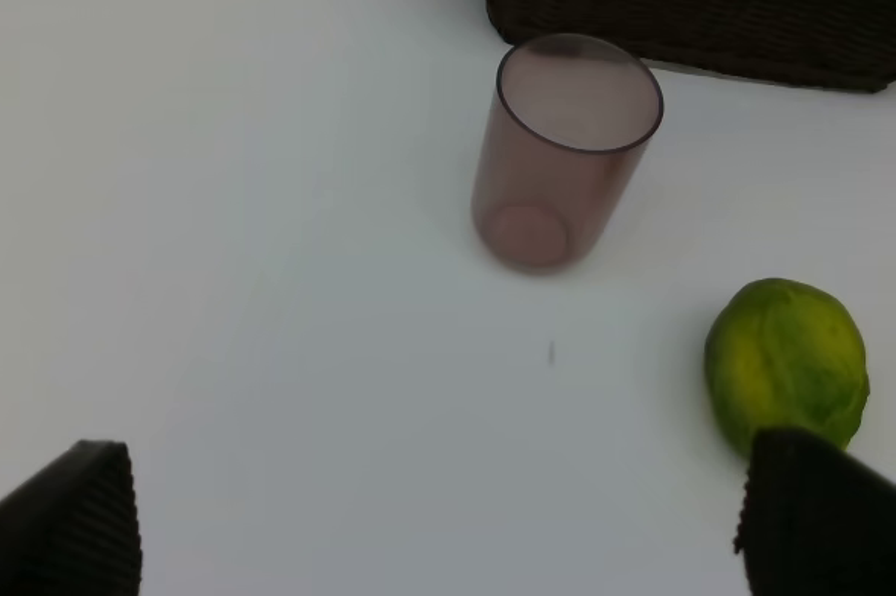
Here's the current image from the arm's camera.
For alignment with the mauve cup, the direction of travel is right.
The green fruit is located 11 inches from the end effector's fingertips.
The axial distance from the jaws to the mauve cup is 11 inches.
